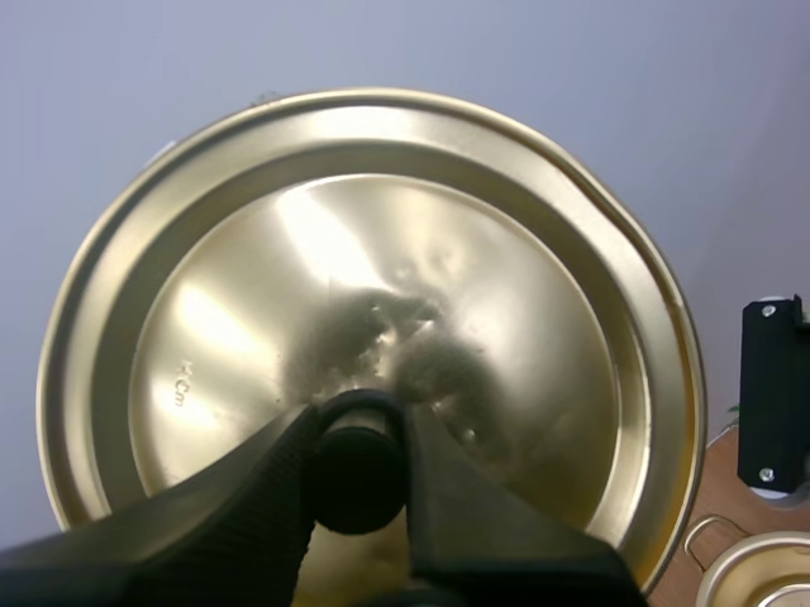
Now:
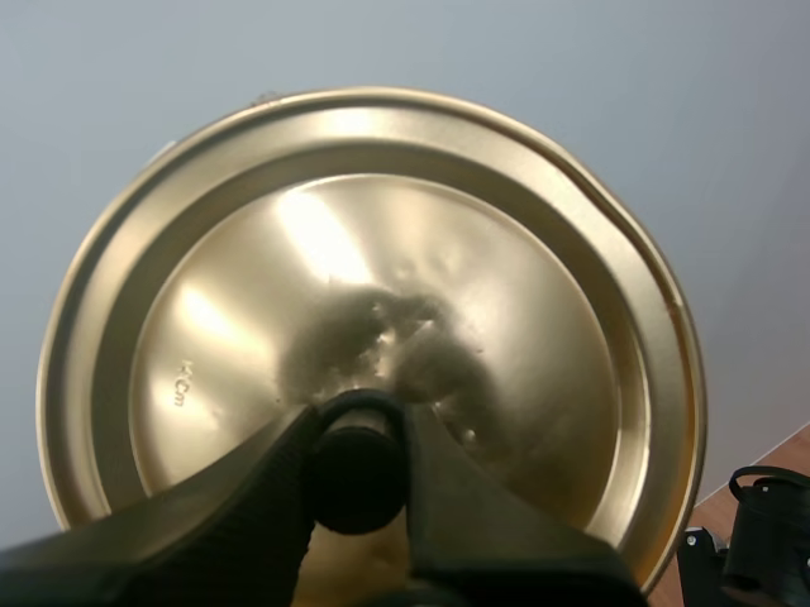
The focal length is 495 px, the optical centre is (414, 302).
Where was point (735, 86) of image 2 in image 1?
[701, 50]
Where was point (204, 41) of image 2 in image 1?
out of view
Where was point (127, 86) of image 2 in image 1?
out of view
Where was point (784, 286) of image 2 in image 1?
[742, 267]
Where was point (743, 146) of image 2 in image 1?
[707, 117]
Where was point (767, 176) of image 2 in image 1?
[730, 151]
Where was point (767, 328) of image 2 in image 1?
[725, 310]
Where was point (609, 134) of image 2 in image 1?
[566, 103]
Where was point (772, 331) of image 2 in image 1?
[729, 314]
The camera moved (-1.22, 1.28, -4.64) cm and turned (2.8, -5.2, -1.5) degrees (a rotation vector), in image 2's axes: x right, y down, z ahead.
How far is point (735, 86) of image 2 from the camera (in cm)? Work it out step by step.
Same point in image 1: (701, 50)
Lens distortion: small
Without the rotation = (701, 50) rotated by (-2.8, 5.2, 1.5) degrees = (763, 74)
Parallax in x = 763 - 735 = 28 px
Pixels from centre = 763 - 414 = 349 px
Depth = (focal length * move right - pixels from centre * move ahead) / parallax = (495 * (-1.22) - 349 * (-4.64)) / 28 = (-603.9 - (-1619.36)) / 28 = 1015.46 / 28 = 36.3 cm
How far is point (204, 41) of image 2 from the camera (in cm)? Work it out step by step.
Same point in image 1: out of view, so can't triangulate
Depth: about 28.6 cm
